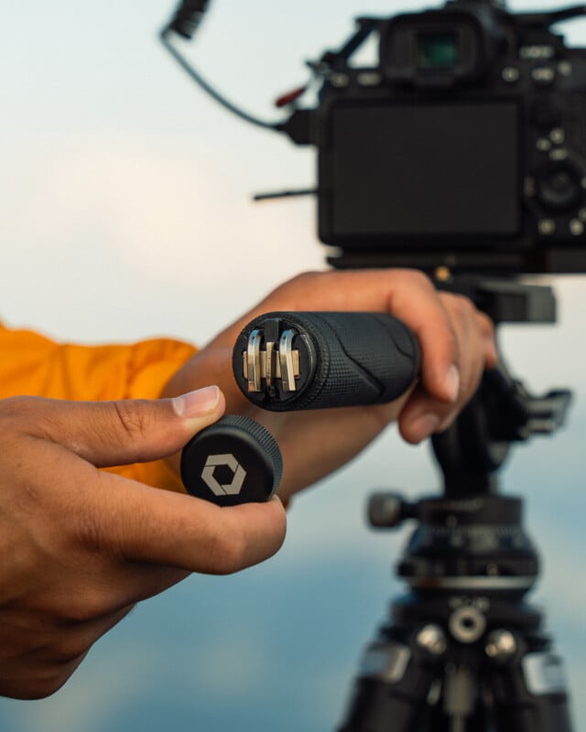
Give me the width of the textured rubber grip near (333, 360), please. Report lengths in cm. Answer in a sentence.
The true width of the textured rubber grip near (333, 360) is 3.6cm.

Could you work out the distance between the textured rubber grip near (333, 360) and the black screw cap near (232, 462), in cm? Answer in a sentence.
Measured in 3D, the distance from the textured rubber grip near (333, 360) to the black screw cap near (232, 462) is 7.1cm.

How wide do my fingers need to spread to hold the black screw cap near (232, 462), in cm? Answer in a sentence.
A gripper closing on the black screw cap near (232, 462) needs an opening of about 3.6cm.

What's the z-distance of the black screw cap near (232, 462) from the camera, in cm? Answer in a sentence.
In camera coordinates, the black screw cap near (232, 462) has a depth of 66.8cm.

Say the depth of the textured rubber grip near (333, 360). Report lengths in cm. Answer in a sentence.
The textured rubber grip near (333, 360) sits 71.6cm from the camera.

